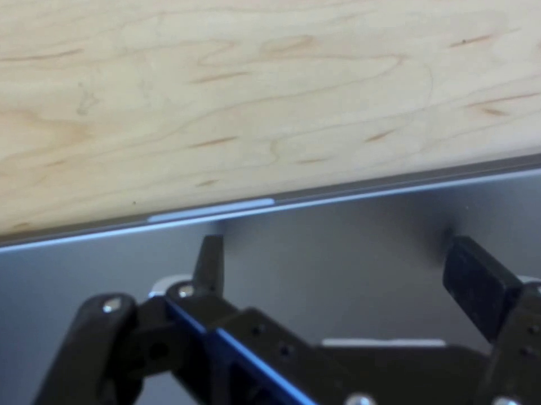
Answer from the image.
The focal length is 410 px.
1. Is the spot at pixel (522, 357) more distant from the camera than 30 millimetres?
yes
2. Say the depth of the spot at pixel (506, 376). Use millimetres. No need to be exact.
77
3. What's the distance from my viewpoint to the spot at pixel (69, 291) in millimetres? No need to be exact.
185
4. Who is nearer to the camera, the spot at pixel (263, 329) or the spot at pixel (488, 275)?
spot at pixel (263, 329)
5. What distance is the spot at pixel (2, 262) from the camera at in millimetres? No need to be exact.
178
